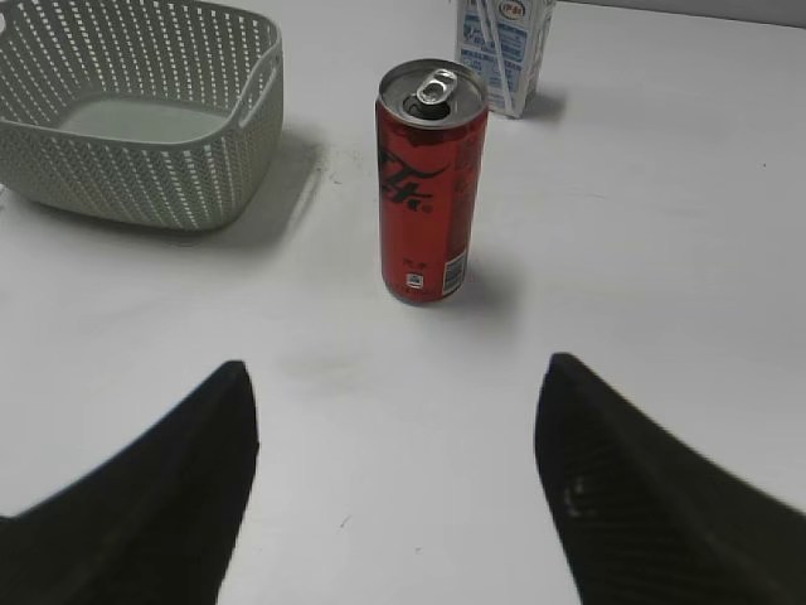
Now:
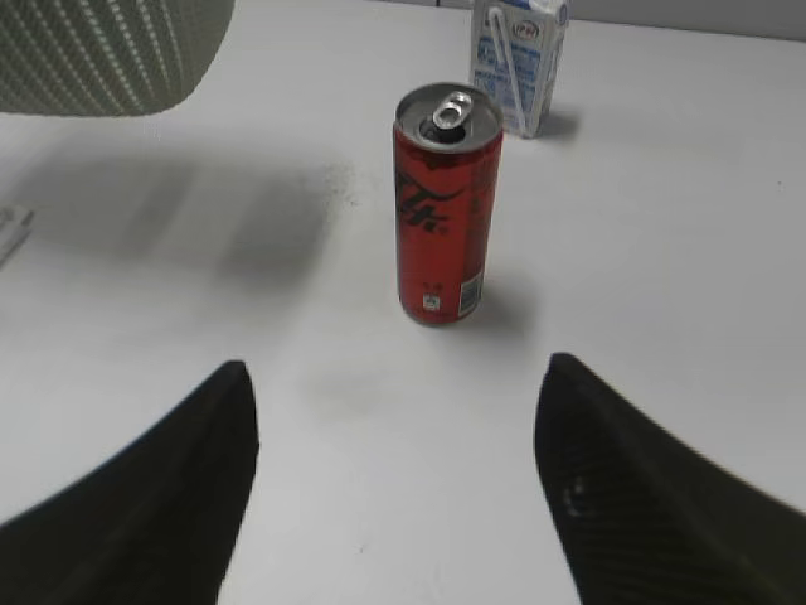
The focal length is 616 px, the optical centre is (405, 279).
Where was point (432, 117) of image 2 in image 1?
[416, 93]
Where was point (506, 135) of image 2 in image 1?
[492, 114]
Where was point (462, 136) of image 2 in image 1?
[447, 113]
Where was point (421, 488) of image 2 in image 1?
[402, 466]
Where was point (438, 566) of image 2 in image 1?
[419, 543]
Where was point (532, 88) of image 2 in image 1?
[518, 68]
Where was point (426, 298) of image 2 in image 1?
[409, 276]
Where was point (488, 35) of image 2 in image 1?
[474, 14]
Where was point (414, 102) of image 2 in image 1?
[398, 78]
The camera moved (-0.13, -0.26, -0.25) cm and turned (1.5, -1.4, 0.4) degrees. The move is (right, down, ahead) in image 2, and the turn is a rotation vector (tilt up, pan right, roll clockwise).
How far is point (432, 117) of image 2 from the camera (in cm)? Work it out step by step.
Match in image 1: (416, 93)
Lens distortion: small
Without the rotation = (416, 93) rotated by (-1.5, 1.4, -0.4) degrees = (430, 110)
Parallax in y = 110 − 117 = -7 px, too small to triangulate
Estimated depth ≈ 29.9 cm
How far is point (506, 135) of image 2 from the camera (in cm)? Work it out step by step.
Match in image 1: (492, 114)
Lens distortion: small
Without the rotation = (492, 114) rotated by (-1.5, 1.4, -0.4) degrees = (506, 130)
Parallax in y = 130 − 135 = -5 px, too small to triangulate
Estimated depth ≈ 51.8 cm
